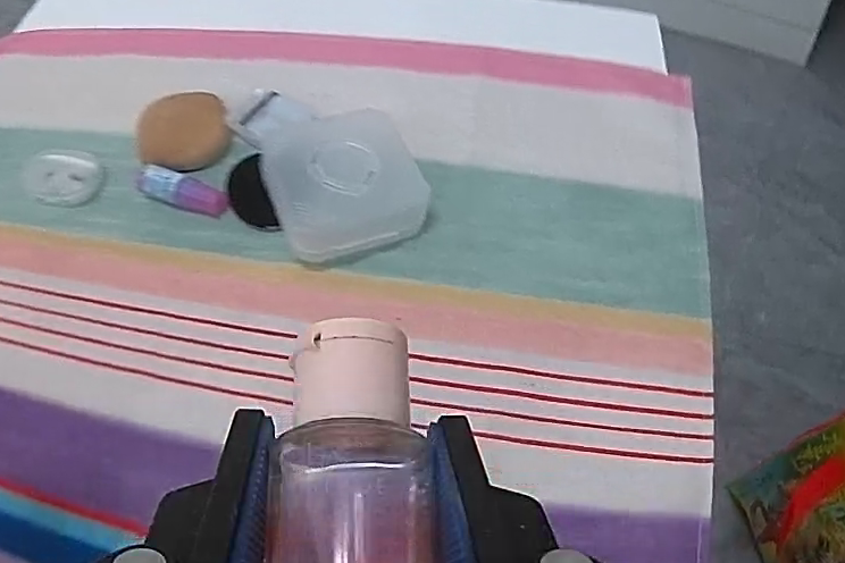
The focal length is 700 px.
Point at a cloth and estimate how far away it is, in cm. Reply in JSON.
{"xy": [19, 371], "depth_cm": 36.6}
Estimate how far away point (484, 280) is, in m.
0.371
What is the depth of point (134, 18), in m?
0.536
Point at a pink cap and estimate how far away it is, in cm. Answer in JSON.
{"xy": [348, 361], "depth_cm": 11.7}
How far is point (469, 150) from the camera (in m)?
0.422
